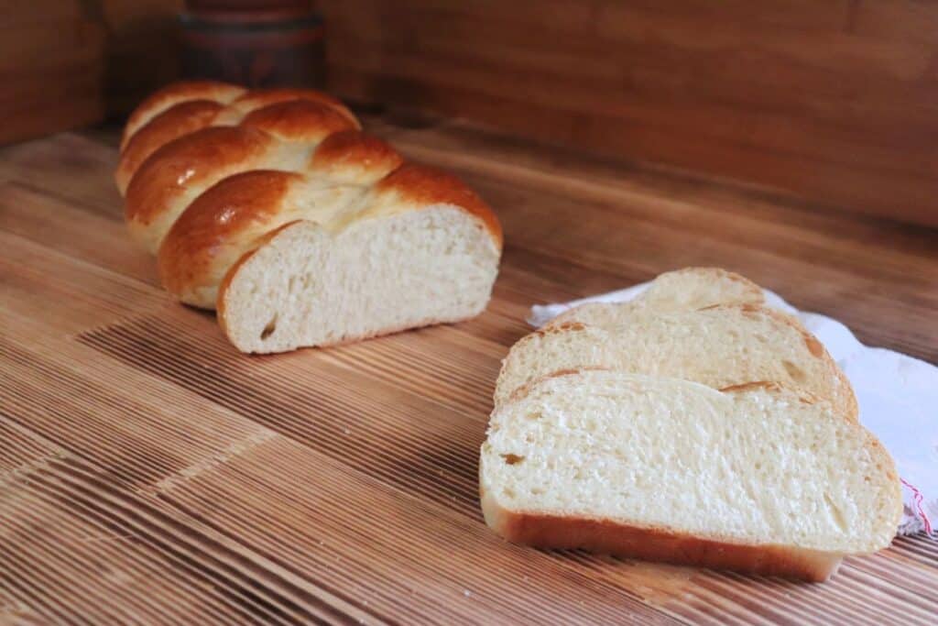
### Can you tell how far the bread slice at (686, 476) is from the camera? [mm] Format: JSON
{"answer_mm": 393}

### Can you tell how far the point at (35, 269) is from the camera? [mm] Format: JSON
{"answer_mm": 562}

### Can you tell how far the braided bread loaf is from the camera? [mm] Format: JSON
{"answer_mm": 486}

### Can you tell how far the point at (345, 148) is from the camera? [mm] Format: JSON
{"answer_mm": 541}

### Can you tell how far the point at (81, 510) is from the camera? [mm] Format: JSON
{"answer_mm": 409}

